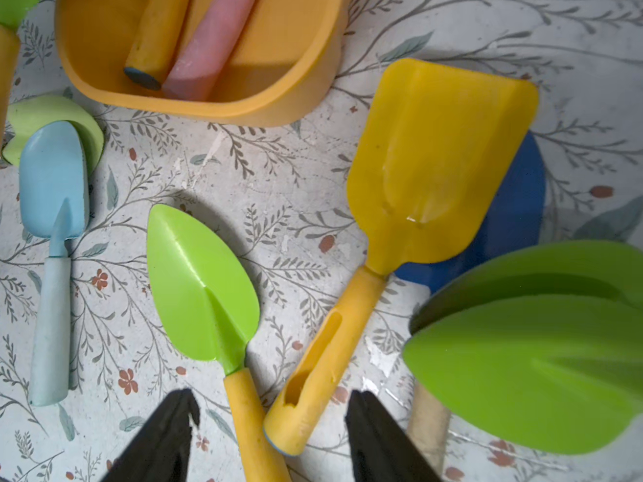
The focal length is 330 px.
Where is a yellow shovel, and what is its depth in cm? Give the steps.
Location: (449, 121)
Edges: (281, 451), (470, 71)
Size in the image = √((470 − 281)² + (451 − 71)²) = 424 px
True size ≈ 19.9 cm
Distance = focal length × true size / size in the image = 330 × 19.9 / 424 = 15.5 cm
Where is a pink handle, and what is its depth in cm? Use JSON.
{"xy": [204, 56], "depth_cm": 19.6}
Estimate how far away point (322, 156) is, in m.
0.203
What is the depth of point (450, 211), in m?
0.164
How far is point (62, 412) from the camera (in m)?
0.269
